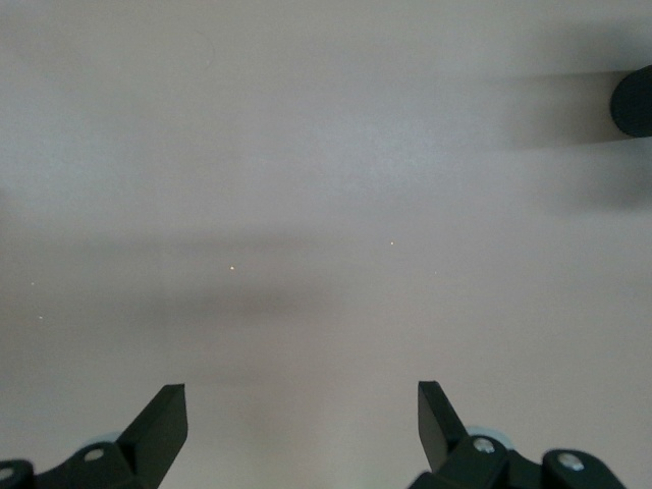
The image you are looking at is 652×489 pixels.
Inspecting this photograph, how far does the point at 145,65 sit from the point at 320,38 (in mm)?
252

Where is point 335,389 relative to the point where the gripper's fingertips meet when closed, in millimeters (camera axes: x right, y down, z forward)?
(22, 173, 473)

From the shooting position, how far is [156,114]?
568mm

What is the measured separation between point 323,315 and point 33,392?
0.494 meters

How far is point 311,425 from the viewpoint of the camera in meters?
0.647

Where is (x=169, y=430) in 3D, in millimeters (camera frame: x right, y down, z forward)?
(-57, 66, 139)

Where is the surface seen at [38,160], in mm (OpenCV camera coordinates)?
(-430, -127, 578)

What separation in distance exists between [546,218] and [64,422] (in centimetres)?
83.8

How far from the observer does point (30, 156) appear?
57.7cm

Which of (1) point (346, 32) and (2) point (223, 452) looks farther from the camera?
(2) point (223, 452)

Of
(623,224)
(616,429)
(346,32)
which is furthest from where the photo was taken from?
(616,429)

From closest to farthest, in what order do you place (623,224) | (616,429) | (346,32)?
(346,32) → (623,224) → (616,429)

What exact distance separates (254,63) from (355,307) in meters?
0.387

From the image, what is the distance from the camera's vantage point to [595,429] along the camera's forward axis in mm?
647

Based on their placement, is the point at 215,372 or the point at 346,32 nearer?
the point at 346,32

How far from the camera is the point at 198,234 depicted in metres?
0.596

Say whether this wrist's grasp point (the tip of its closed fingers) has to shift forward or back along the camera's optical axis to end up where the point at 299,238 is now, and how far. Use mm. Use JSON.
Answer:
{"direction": "forward", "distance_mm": 433}

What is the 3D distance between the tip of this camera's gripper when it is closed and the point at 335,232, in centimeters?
43.9

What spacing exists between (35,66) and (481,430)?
0.878 m

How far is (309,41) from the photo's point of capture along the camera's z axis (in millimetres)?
551

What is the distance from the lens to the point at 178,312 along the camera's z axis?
0.616 meters

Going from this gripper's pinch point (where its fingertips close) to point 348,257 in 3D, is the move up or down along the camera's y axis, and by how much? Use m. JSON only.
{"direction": "up", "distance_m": 0.043}

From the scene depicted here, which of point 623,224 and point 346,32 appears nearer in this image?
point 346,32

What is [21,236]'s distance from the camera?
0.597m

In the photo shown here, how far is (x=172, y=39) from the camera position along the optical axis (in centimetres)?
55.1

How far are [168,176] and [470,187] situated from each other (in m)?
0.448

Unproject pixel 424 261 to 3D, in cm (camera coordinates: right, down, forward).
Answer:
(14.6, 2.3, 60.2)
